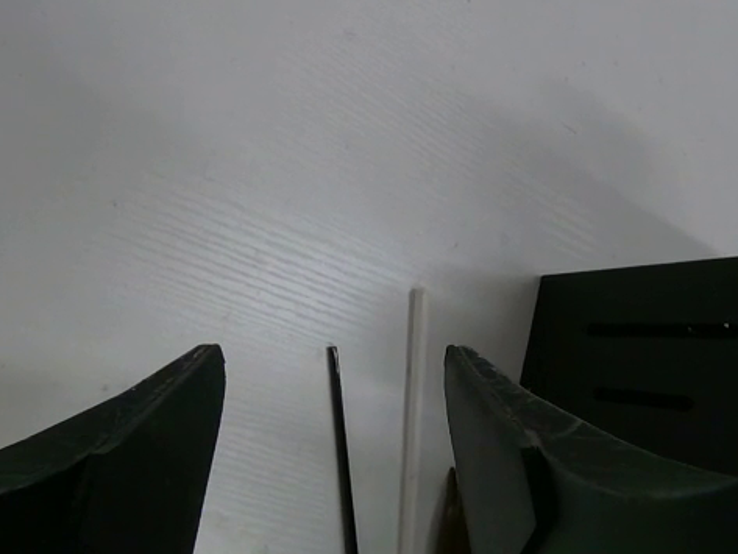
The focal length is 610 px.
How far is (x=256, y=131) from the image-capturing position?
26.6 cm

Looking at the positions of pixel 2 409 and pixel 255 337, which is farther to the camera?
pixel 255 337

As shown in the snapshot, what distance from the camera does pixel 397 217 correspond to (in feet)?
0.981

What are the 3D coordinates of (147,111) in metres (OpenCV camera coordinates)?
(-0.089, -0.066, 0.244)

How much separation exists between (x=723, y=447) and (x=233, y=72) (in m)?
0.247

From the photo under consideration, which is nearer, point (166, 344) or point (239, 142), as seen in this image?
point (166, 344)

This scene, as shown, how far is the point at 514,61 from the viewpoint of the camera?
0.346 meters

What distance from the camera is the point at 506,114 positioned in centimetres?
34.0

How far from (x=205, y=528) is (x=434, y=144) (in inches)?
8.23

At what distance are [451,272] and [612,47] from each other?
195 mm

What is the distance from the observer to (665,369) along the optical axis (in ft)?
0.851

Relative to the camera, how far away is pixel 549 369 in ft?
1.031

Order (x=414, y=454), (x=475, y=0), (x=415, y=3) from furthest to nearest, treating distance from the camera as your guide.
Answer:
(x=475, y=0) → (x=415, y=3) → (x=414, y=454)

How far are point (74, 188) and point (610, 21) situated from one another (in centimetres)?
33.5

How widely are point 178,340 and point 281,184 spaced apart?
0.081 m

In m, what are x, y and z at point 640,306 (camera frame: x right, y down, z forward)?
(0.124, 0.014, 0.281)

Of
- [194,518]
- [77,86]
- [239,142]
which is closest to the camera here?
[194,518]

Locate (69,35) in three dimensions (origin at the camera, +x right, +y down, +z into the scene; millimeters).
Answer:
(-115, -93, 231)

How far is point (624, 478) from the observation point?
6.7 cm

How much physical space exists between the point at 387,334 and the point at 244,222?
8.6 cm

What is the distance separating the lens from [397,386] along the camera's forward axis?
0.958 feet

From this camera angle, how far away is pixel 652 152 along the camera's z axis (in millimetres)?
401

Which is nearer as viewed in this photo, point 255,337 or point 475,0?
point 255,337
